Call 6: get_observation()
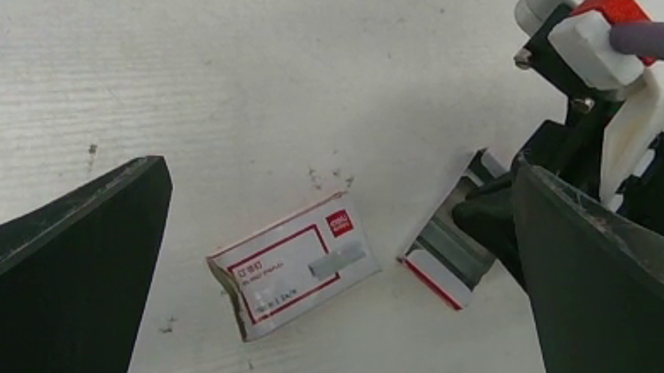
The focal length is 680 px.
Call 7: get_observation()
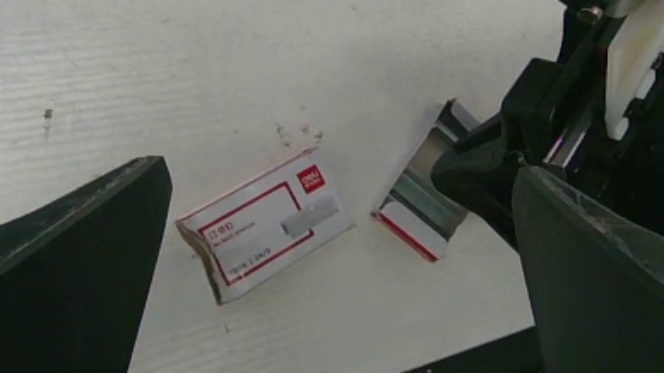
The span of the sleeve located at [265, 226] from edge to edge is 3.8 cm.
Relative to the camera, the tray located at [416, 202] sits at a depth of 31.7 cm.
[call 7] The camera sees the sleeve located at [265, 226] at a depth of 28.3 cm.
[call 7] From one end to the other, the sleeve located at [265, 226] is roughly 6.3 cm.
